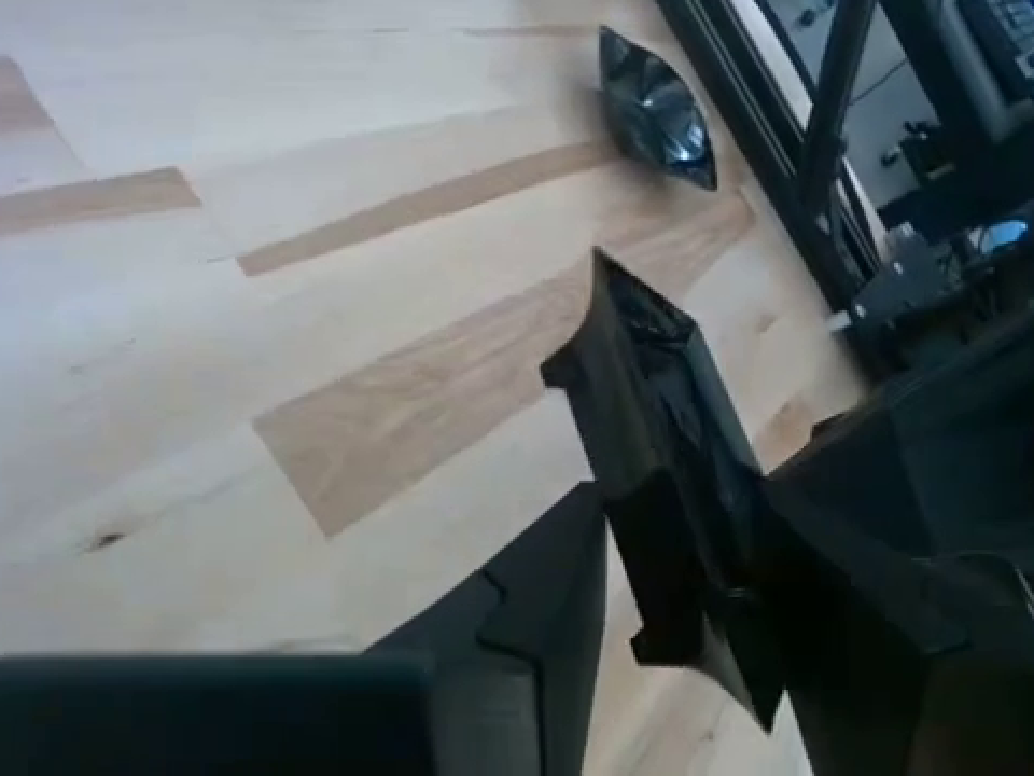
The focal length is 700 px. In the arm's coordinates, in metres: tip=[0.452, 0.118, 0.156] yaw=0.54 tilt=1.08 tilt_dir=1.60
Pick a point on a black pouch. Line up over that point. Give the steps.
Black pouch: pixel (647, 410)
Where the gripper would land: (681, 513)
Gap right in the image ≈ -0.016 m
Gap up in the image ≈ 0.008 m
Image right, in the arm's axes = (cos(yaw), sin(yaw)) = (cos(0.54), sin(0.54)) = (0.858, 0.514)
Image up, in the arm's axes = (-sin(yaw), cos(yaw)) = (-0.514, 0.858)
Move = gap right · image right + gap up · image up = -0.016 · (0.858, 0.514) + 0.008 · (-0.514, 0.858) = (-0.018, -0.001) m
New position = tip + move = (0.452, 0.118) + (-0.018, -0.001) = (0.434, 0.117) m
Distance to move = √((-0.018)² + (-0.001)²) = 0.018 m
Lined up before the move (within 0.02 m)? 0.018 < 0.02, so yes
